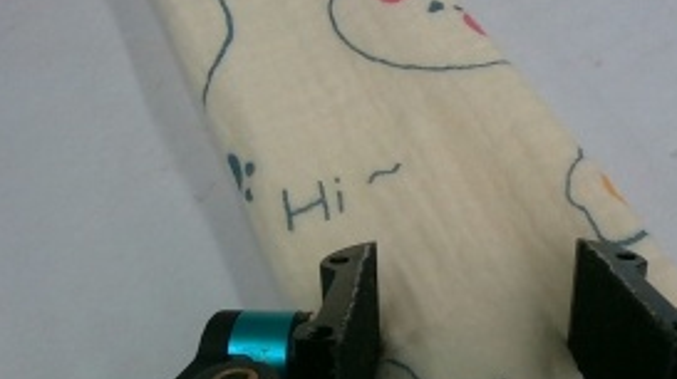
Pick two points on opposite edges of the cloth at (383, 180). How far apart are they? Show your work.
Physical size ~ 6.6 cm
Edges: (263, 237), (542, 107)
Apparent size = sqrt((542 - 263)**2 + (237 - 107)**2) = 308 px
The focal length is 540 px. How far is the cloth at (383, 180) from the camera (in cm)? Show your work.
Depth = focal length * physical size / apparent size = 540 * 6.6 / 308 = 11.6 cm
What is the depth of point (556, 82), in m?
0.144
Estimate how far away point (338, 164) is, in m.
0.118
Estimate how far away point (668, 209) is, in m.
0.125
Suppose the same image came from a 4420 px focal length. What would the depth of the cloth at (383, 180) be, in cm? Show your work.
Depth = focal length * physical size / apparent size = 4420 * 6.6 / 308 = 94.7 cm
